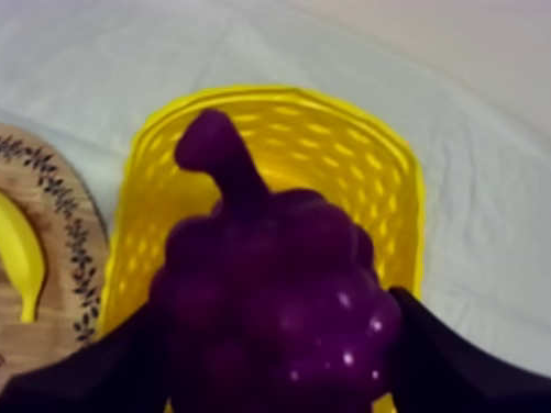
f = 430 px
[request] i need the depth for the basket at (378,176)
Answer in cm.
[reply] 28.3 centimetres
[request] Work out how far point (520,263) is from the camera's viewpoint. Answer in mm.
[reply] 365 millimetres
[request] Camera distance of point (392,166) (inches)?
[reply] 10.6 inches
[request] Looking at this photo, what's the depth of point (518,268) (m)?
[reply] 0.364 metres
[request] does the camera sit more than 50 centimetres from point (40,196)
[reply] Nope
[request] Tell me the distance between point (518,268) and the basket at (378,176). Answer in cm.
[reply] 20.1 centimetres
